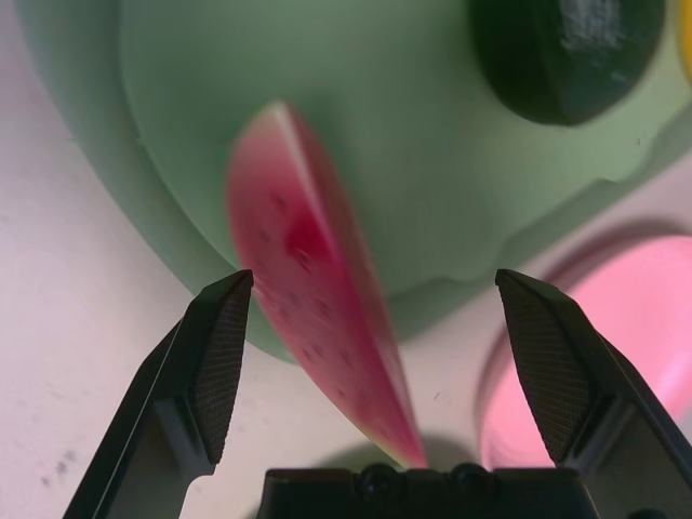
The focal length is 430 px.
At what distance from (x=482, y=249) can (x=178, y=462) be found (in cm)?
17.0

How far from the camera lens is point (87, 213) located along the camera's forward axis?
0.152 meters

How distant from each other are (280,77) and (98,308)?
0.370 feet

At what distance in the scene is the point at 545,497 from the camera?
0.060m

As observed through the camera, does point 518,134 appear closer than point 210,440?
No

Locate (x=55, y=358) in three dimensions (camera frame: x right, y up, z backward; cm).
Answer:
(-11.2, -3.9, -16.7)

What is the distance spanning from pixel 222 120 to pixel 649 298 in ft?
0.862

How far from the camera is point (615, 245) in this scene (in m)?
0.238

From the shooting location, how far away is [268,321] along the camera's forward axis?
0.186 metres

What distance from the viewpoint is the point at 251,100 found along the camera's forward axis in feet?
0.510

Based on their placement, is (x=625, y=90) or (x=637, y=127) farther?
(x=637, y=127)

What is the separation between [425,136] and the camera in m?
0.180

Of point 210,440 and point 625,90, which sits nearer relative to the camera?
point 210,440

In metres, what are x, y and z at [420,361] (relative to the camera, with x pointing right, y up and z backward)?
(0.042, -0.054, -0.223)

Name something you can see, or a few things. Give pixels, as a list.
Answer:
- upright watermelon wedge [314, 324]

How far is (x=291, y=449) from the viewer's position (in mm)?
217

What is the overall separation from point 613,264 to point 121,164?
9.48 inches

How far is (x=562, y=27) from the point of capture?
0.144 metres
